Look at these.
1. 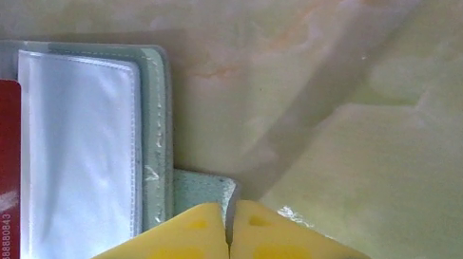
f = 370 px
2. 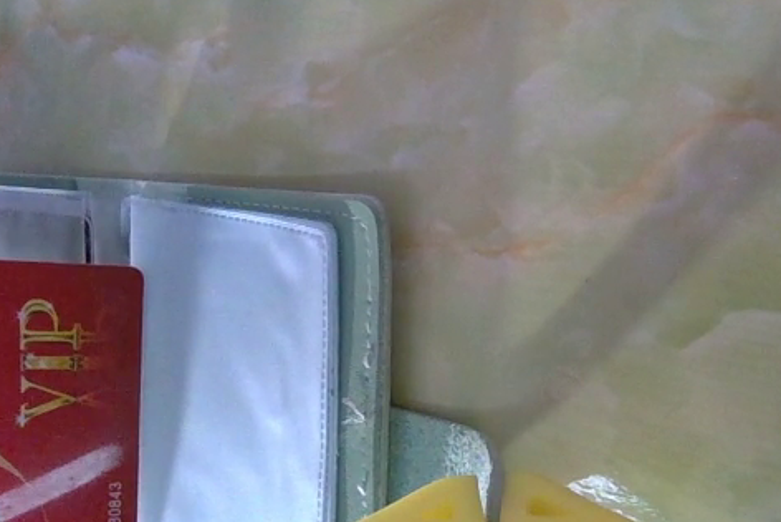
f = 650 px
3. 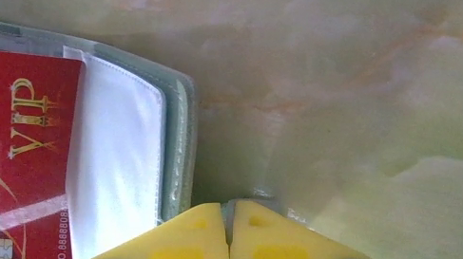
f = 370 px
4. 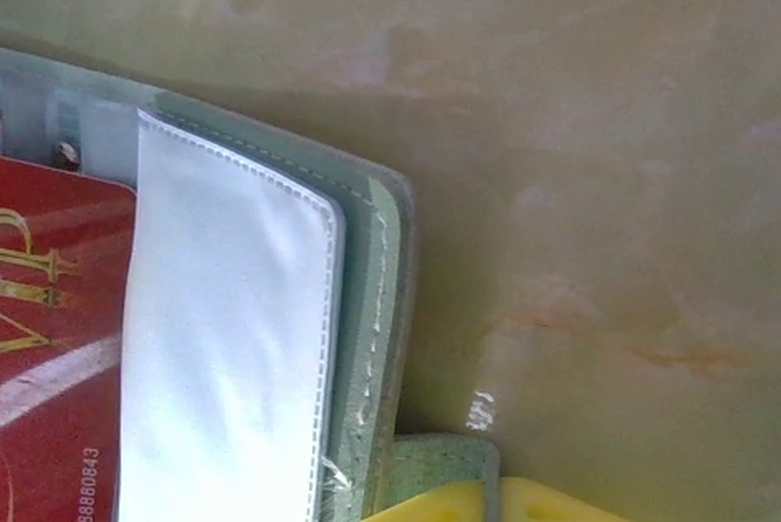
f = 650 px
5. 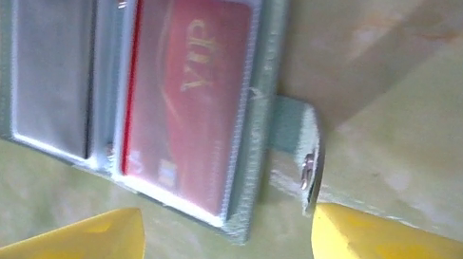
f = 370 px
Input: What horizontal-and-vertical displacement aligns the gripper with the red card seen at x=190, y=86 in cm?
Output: 1.4 cm to the left / 0.7 cm up
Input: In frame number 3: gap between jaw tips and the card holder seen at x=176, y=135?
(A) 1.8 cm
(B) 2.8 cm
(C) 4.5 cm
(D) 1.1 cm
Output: B
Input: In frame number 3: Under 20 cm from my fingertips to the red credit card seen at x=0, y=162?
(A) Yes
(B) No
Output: A
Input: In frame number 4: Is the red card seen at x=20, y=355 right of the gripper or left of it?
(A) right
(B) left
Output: B
